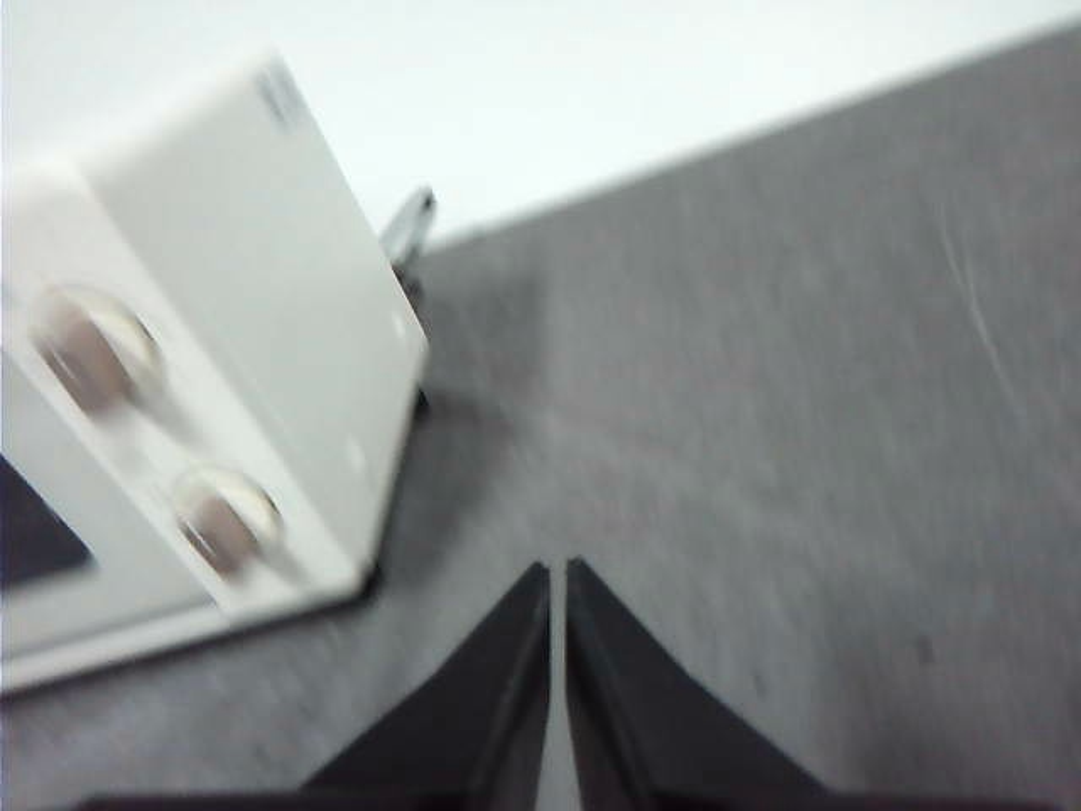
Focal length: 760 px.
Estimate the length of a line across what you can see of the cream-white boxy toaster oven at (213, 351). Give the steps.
Real size ≈ 23.6 cm
Edge pixels: (212, 634), (215, 81)
Size in the image = √((215 − 212)² + (634 − 81)²) = 553 px
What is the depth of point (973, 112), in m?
0.558
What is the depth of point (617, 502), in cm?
34.4
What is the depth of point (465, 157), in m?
0.674
